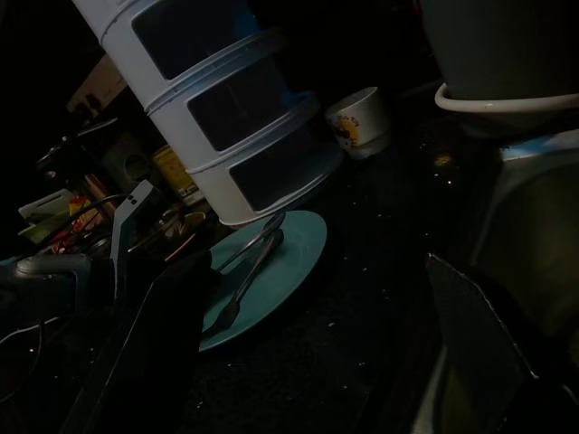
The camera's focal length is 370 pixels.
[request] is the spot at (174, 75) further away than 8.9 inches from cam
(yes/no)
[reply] Yes
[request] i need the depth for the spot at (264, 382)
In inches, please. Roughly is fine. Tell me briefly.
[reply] Looking through the camera, the spot at (264, 382) is about 10 inches away.
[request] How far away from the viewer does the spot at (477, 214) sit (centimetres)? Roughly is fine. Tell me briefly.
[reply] The spot at (477, 214) appears at a camera distance of 32 centimetres.
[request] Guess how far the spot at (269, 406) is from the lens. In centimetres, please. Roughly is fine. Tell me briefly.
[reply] The spot at (269, 406) is at a depth of 23 centimetres.
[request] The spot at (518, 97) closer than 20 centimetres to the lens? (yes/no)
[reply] No
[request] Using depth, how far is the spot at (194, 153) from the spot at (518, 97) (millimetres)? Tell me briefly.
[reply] The distance separating the spot at (194, 153) and the spot at (518, 97) is roughly 380 millimetres.
